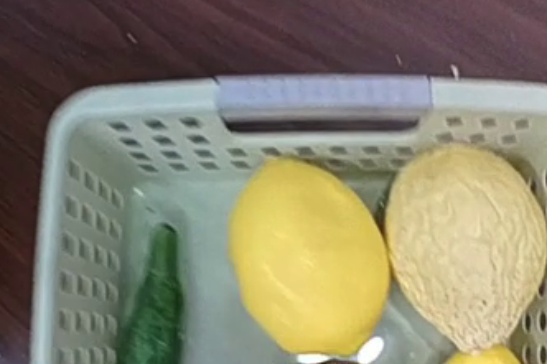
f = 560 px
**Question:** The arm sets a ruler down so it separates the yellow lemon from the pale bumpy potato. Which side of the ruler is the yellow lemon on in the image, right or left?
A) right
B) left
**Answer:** B)

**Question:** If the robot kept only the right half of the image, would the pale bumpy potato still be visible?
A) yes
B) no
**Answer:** A)

